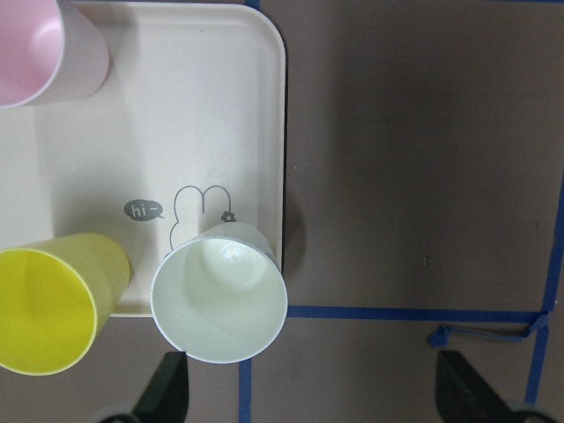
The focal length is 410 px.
what depth is the white cup at pixel column 221, row 300 at
=> It's 298 millimetres away.
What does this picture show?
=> It shows several plastic cups on and around a white tray, on a grey-brown surface marked with blue lines.
What's the range from the camera to the spot at pixel column 315, row 24?
=> It's roughly 281 millimetres from the lens.
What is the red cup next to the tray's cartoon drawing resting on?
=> That cup is white, not red; it's resting on the tray's edge.
How far does the camera sit from the spot at pixel column 183, row 269?
=> About 276 millimetres.
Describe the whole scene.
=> A white tray with a simple cartoon drawing and a speech bubble lies on a grey-brown surface crossed by blue lines. A pink cup, a yellow cup and a white cup are on or over the tray, and the surface to the right is mostly empty. Dark gripper tips show at the bottom of the view.
Can you tell how far the spot at pixel column 277, row 78 is from the camera?
=> Estimated at 283 millimetres.
